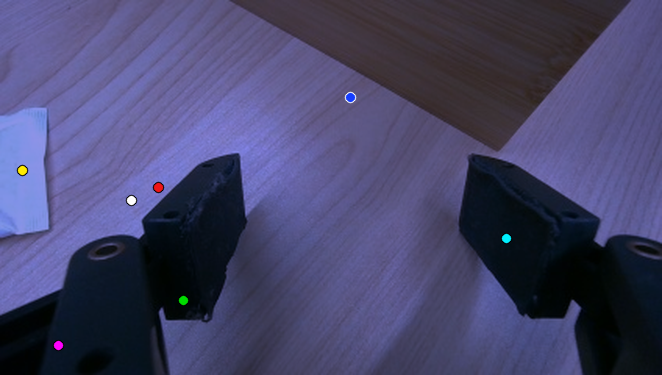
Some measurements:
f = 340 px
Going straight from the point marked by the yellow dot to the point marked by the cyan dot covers 14.6 centimeters.
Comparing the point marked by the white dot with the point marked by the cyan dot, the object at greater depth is the point marked by the white dot.
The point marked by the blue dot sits 12.4 centimeters from the camera.
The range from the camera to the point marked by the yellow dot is 11.1 centimeters.
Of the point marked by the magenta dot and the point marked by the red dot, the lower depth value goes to the point marked by the magenta dot.
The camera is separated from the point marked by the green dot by 6.7 centimeters.
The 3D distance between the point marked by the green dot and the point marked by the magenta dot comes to 2.5 centimeters.
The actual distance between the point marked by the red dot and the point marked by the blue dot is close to 7.2 centimeters.
